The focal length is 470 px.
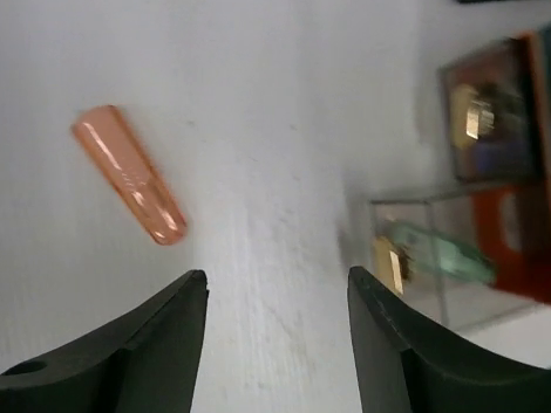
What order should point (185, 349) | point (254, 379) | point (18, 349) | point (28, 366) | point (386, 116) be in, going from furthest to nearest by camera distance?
point (386, 116) > point (254, 379) > point (18, 349) > point (185, 349) > point (28, 366)

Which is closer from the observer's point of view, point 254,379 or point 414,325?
point 414,325

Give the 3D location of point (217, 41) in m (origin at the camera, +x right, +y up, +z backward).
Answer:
(-0.035, 0.099, -0.282)

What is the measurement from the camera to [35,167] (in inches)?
10.13

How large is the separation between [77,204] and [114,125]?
0.160 ft

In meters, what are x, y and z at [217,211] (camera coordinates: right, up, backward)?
(-0.035, -0.003, -0.283)

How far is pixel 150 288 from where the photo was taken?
0.273 metres

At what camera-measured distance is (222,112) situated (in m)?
0.283

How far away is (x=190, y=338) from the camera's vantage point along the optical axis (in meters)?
0.127

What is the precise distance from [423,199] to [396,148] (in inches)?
1.61

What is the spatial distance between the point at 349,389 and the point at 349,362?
0.018 m

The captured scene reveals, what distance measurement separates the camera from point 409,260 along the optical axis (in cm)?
26.5

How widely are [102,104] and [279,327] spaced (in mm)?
170

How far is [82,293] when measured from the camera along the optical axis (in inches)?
10.36

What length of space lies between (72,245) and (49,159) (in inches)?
1.91

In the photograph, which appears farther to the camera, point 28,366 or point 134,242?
point 134,242

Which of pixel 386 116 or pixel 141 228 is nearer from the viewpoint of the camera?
pixel 141 228

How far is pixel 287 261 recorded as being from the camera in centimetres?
29.4

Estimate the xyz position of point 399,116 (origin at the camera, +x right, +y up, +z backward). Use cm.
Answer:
(8.4, 6.1, -31.3)

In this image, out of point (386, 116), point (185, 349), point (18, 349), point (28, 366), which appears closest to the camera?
point (28, 366)

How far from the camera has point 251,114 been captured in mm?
288

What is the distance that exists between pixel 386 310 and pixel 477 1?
0.994ft

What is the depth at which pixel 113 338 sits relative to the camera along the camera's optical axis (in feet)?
0.300
